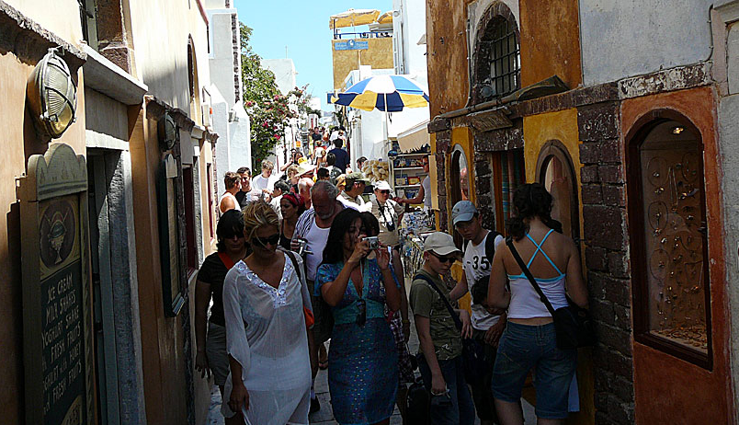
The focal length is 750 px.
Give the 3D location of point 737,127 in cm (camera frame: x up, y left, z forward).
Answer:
(40, -174, 354)

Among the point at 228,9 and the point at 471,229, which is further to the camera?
the point at 228,9

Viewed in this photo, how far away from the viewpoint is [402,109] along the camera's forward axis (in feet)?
48.3

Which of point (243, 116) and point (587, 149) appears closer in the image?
point (587, 149)

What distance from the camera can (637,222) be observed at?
4625 millimetres

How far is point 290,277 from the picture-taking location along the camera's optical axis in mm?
4470

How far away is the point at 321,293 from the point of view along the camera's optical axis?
4.81m

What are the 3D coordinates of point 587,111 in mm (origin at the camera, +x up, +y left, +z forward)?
(686, -1489, 5117)

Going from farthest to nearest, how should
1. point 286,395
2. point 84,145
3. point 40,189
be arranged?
1. point 286,395
2. point 84,145
3. point 40,189

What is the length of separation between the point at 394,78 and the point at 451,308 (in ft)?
31.8

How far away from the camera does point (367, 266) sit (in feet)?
15.6

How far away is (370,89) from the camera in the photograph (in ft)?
45.6

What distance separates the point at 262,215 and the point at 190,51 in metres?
5.88

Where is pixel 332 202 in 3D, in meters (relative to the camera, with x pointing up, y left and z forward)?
(0.08, 0.32, 6.46)

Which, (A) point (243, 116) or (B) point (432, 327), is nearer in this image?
(B) point (432, 327)

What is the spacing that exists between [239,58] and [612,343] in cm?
1748

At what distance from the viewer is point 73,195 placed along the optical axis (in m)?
2.93

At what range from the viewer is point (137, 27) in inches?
195

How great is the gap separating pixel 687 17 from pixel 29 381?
11.5 ft

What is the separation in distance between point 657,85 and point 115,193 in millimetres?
3240

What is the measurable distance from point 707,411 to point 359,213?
2.25 m

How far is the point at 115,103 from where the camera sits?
4.52 metres

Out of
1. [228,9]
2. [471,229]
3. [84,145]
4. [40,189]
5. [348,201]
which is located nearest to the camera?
[40,189]
